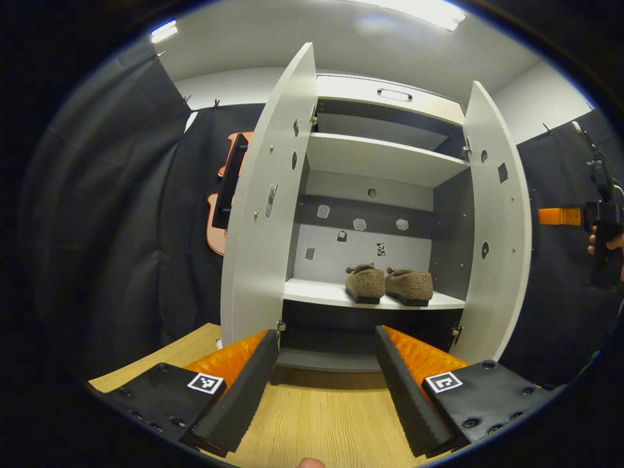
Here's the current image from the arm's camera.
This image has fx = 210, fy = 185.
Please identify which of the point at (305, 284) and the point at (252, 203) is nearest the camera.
The point at (252, 203).
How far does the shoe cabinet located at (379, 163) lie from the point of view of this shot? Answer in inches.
I'd say 24.1 in.
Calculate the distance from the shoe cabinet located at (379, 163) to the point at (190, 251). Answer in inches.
About 39.0 in apart.
